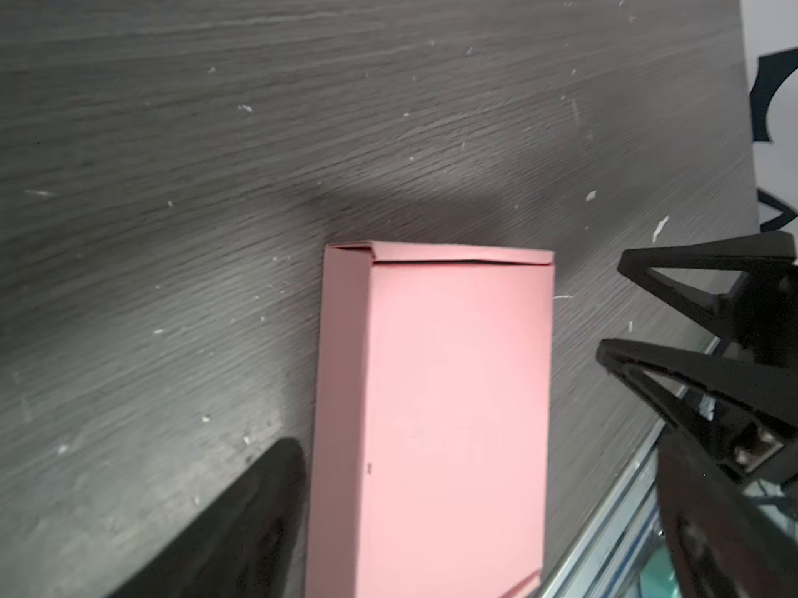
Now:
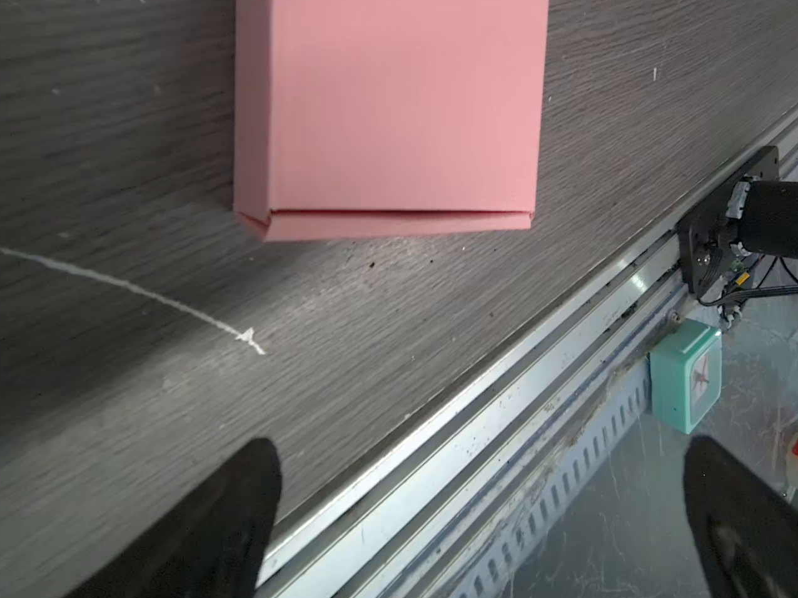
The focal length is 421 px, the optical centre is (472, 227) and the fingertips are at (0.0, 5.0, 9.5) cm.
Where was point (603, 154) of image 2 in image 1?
[591, 416]
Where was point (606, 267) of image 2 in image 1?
[598, 510]
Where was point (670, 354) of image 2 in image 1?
[657, 581]
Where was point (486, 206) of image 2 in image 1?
[508, 586]
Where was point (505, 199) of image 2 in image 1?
[520, 571]
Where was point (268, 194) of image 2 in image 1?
out of view
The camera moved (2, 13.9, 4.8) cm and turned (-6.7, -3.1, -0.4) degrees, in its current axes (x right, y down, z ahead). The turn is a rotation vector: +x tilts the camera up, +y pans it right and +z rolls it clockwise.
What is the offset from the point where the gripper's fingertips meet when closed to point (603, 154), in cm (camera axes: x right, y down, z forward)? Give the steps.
Match in image 1: (591, 416)
Lens distortion: small, but non-square pixels can throw off triangulation
Depth ≈ 27.0 cm
Right of the camera ≈ 8.4 cm
Down from the camera ≈ -4.4 cm
Offset = (right, down, depth) - fingertips = (8.4, -4.4, 27.0) - (0.0, 5.0, 9.5) = (8.4, -9.4, 17.5) cm
Between the fingers? no
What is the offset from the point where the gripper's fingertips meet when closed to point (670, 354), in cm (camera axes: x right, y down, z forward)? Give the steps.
Match in image 1: (657, 581)
Lens distortion: small, but non-square pixels can throw off triangulation
Depth ≈ 31.2 cm
Right of the camera ≈ 14.7 cm
Down from the camera ≈ 8.9 cm
Offset = (right, down, depth) - fingertips = (14.7, 8.9, 31.2) - (0.0, 5.0, 9.5) = (14.7, 3.9, 21.7) cm
Between the fingers? no
